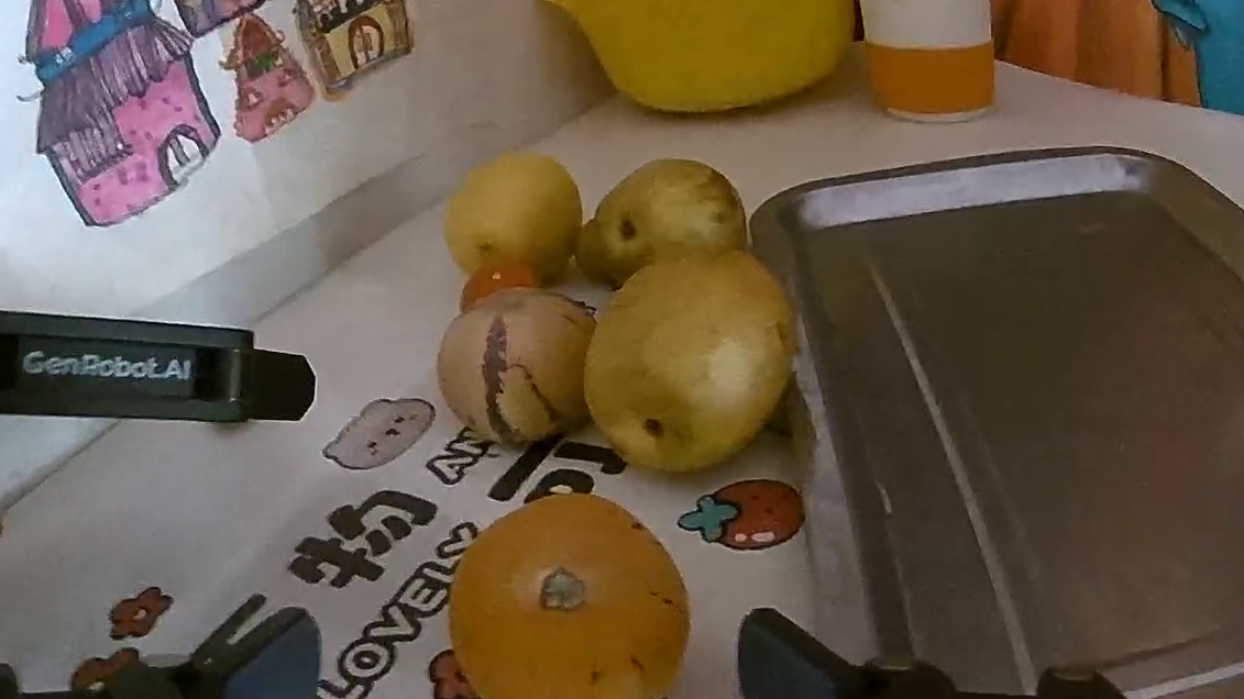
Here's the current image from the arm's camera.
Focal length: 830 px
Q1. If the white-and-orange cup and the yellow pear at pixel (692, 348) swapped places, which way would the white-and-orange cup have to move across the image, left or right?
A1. left

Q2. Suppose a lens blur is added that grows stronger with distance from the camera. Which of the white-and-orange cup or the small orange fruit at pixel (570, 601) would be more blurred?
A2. the white-and-orange cup

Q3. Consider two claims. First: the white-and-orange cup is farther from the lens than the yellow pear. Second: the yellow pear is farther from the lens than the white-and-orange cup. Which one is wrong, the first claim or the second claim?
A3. the second claim

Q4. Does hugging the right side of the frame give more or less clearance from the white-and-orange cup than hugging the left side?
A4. less

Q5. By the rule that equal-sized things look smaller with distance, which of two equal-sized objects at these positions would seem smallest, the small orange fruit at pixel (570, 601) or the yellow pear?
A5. the yellow pear

